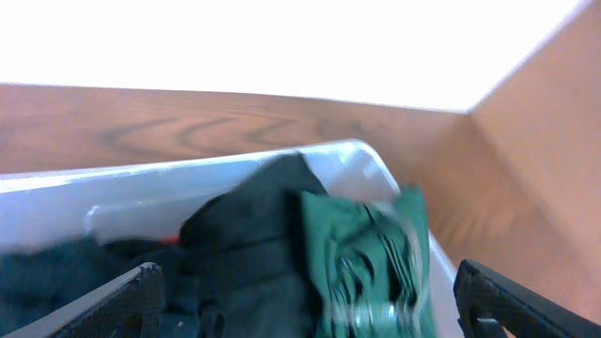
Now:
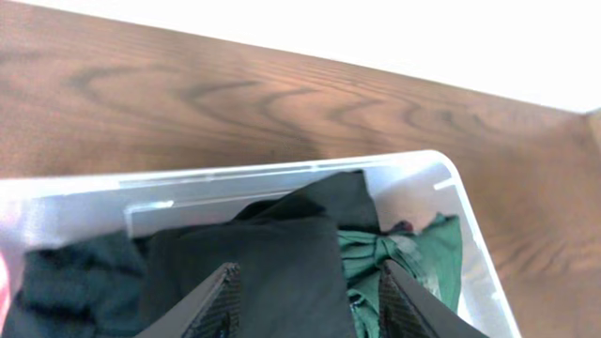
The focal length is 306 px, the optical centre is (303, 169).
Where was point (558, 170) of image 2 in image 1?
[458, 158]
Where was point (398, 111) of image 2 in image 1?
[311, 127]
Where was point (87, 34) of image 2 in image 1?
out of view
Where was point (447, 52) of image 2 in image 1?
[341, 74]
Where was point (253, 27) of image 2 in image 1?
[164, 71]
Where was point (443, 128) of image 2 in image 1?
[354, 136]
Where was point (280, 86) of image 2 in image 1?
[198, 119]
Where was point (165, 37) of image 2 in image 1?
[78, 88]
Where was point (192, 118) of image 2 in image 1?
[113, 154]
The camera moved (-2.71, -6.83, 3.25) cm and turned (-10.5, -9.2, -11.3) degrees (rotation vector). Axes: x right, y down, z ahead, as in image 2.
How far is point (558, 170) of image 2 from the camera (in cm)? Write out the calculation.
In image 1: (458, 158)
Lens distortion: small
With the camera's turn undone = (458, 158) rotated by (10.5, 9.2, 11.3) degrees = (534, 137)
Disparity in y = 137 − 170 = -33 px
Pixels from centre = 137 − 169 = -32 px
Depth = (focal length × move down − pixels from centre × move ahead) ÷ disparity = (306 × (-6.83) − (-32) × 3.25) ÷ (-33) = (-2089.98 − (-104)) ÷ (-33) = -1985.98 ÷ (-33) = 60.2 cm
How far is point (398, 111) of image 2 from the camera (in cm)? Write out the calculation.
In image 1: (311, 127)
Lens distortion: small
With the camera's turn undone = (311, 127) rotated by (10.5, 9.2, 11.3) degrees = (377, 74)
Disparity in y = 74 − 111 = -37 px
Pixels from centre = 74 − 169 = -95 px
Depth = (focal length × move down − pixels from centre × move ahead) ÷ disparity = (306 × (-6.83) − (-95) × 3.25) ÷ (-37) = (-2089.98 − (-308.75)) ÷ (-37) = -1781.23 ÷ (-37) = 48.1 cm
